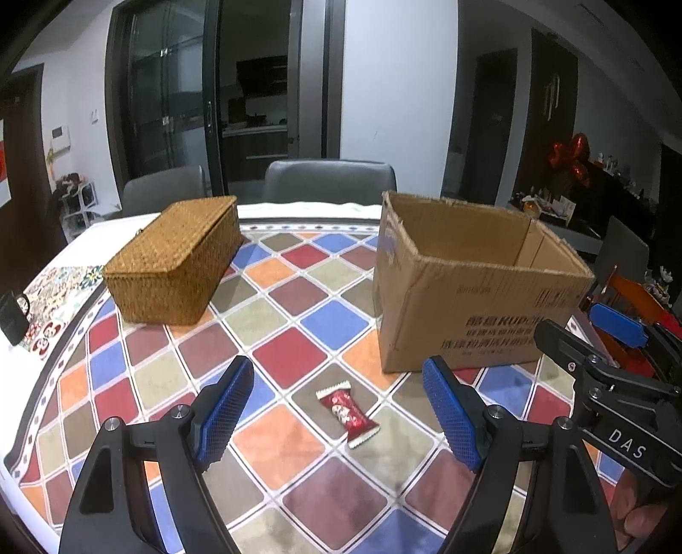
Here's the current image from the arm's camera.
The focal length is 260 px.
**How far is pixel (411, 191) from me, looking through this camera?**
approximately 136.4 cm

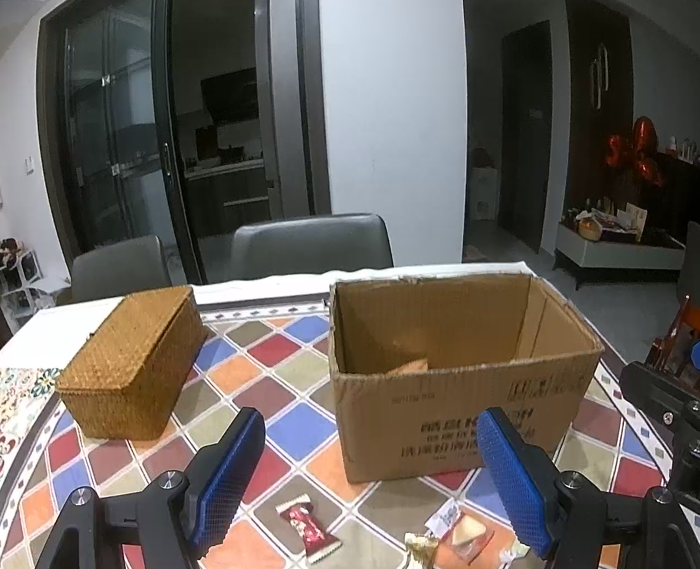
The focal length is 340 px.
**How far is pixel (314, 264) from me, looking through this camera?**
approximately 76.4 cm

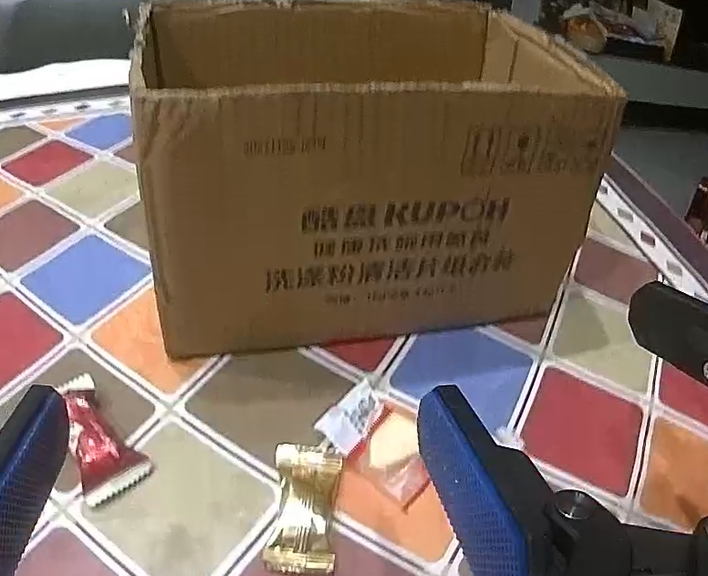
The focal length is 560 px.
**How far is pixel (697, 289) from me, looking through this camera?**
approximately 37.9 cm

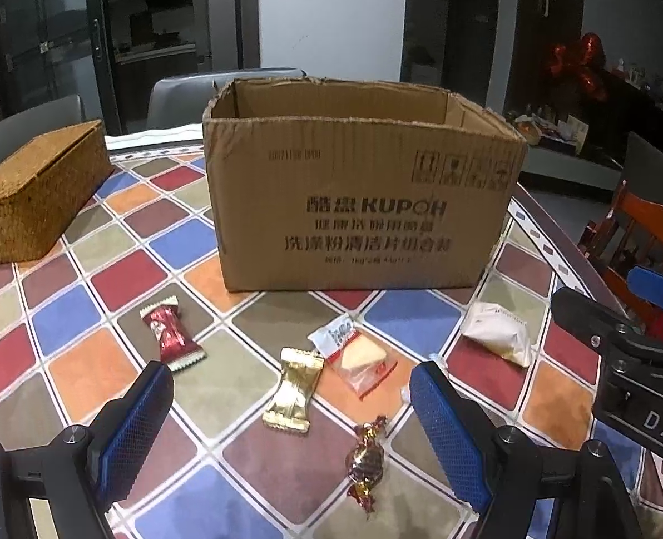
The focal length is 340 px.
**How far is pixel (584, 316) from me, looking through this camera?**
approximately 11.4 cm

